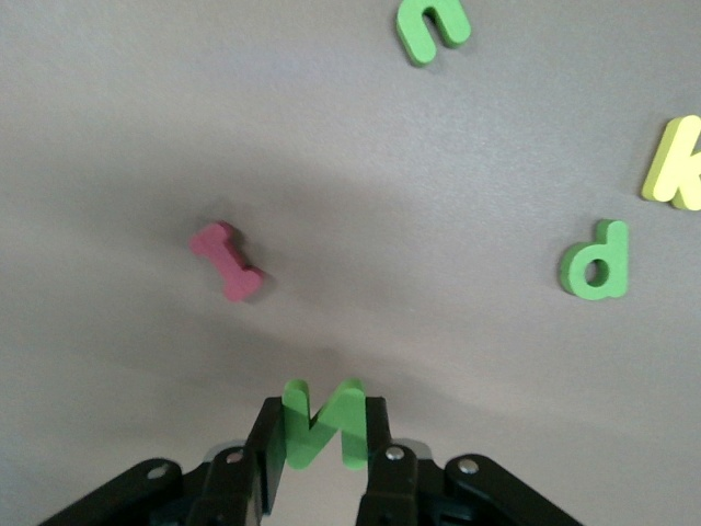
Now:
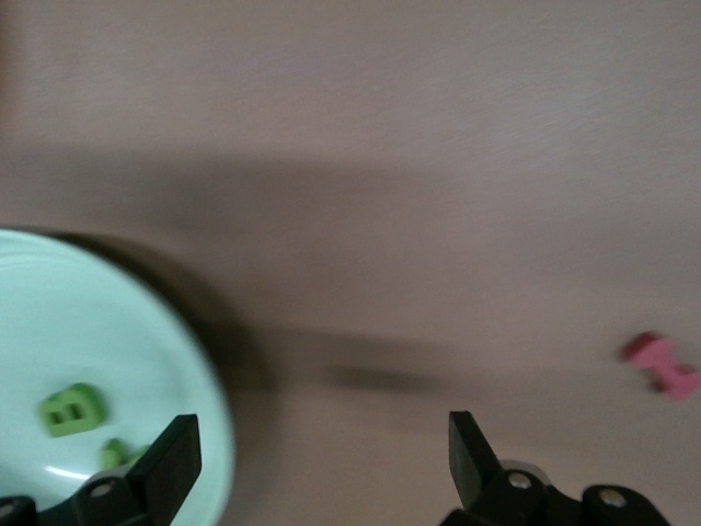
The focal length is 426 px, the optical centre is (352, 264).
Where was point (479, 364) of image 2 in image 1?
[28, 224]
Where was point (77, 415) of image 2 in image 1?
out of view
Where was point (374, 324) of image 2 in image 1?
out of view
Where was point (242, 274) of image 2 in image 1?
out of view
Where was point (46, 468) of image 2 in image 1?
out of view
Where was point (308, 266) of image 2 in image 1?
out of view
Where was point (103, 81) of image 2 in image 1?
out of view
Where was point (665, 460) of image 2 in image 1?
[230, 381]
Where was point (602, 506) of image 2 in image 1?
on the gripper
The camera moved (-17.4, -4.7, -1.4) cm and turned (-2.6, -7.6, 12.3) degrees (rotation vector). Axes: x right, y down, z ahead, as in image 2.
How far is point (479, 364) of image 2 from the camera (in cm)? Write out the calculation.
In image 1: (28, 224)
Lens distortion: small
Corrected for the turn = (28, 224) rotated by (2.6, 7.6, -12.3) degrees = (106, 267)
Shift in x = 106 - 479 = -373 px
Pixels from centre = 106 - 352 = -246 px
Depth = (focal length · move right - pixels from centre · move ahead) / shift = (426 · (-17.4) - (-246) · (-1.4)) / (-373) = (-7412.4 - 344.4) / (-373) = -7756.8 / (-373) = 20.8 cm
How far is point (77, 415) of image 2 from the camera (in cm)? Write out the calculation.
In image 1: out of view, so can't triangulate
Estimated depth ≈ 21.7 cm
